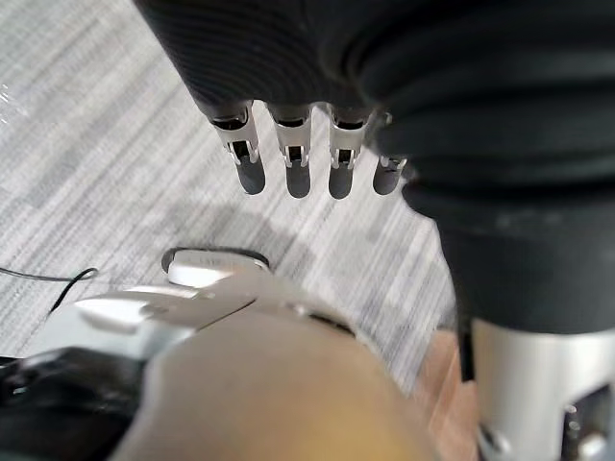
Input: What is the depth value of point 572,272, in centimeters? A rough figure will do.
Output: Close to 5 centimeters.
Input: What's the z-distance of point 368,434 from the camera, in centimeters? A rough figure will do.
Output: 10 centimeters or so.
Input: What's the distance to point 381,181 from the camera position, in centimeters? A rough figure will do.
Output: Close to 15 centimeters.
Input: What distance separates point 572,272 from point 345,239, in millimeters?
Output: roughly 582 millimeters
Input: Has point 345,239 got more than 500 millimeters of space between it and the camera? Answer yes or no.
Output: Yes.
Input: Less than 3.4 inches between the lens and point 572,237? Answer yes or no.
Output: Yes.
